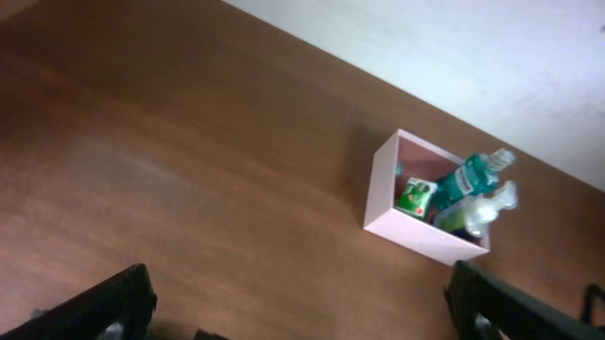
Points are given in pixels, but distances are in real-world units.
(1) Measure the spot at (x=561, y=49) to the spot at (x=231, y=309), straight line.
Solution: My estimate is 853 mm.
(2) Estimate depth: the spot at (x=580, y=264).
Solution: The depth is 721 mm.
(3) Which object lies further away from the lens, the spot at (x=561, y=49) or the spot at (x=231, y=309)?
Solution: It's the spot at (x=561, y=49).
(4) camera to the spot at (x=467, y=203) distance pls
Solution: 543 mm from the camera.
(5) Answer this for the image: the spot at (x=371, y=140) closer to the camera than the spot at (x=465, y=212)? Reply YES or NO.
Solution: NO
